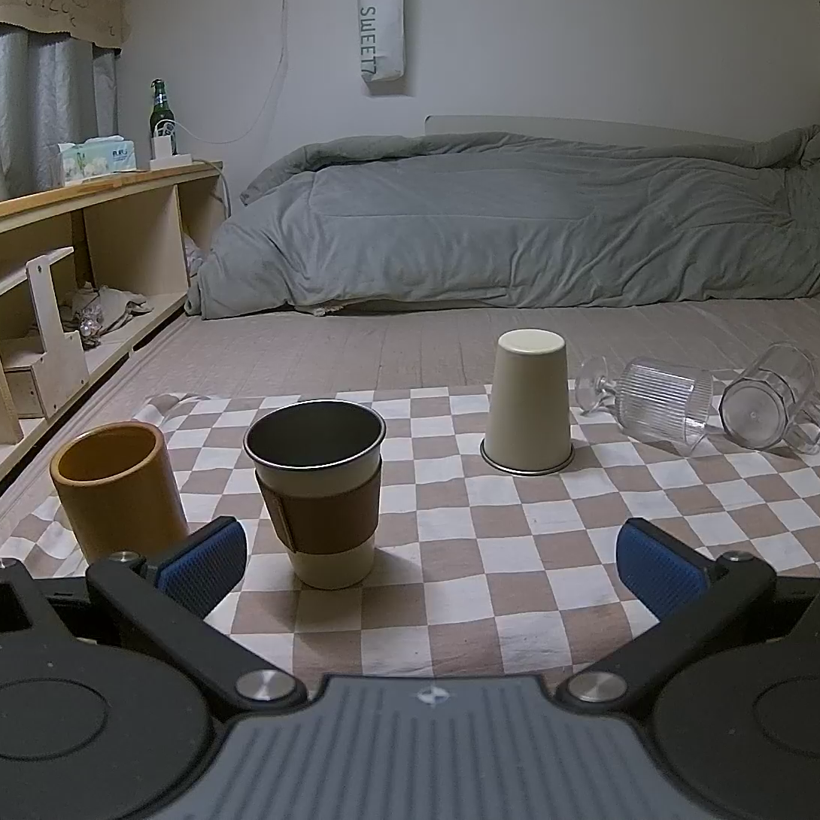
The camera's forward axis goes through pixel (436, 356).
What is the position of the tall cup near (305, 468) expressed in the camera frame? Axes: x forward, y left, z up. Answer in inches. (11.5, 2.6, -1.6)
